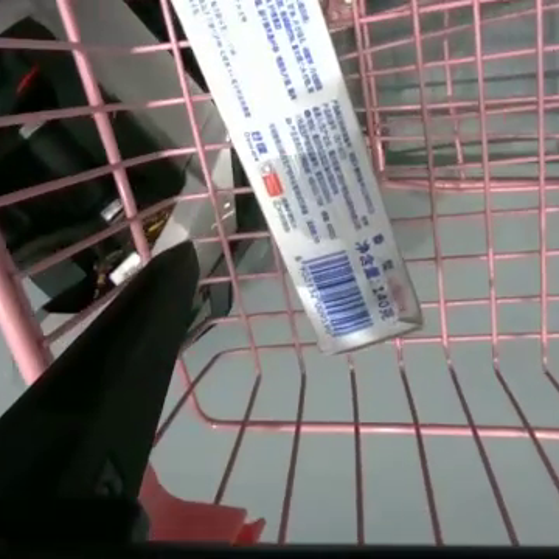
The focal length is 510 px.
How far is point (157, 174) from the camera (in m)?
0.656
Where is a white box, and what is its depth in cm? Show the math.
Pixel: (308, 185)
Edges: (250, 183), (361, 135)
Apparent size = sqrt((361 - 250)^2 + (183 - 135)^2) = 121 px
Actual size: about 4.1 cm
Distance from the camera = focal length * actual size / apparent size = 510 * 4.1 / 121 = 17.3 cm
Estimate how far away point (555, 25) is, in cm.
71.5
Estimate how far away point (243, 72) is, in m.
0.158
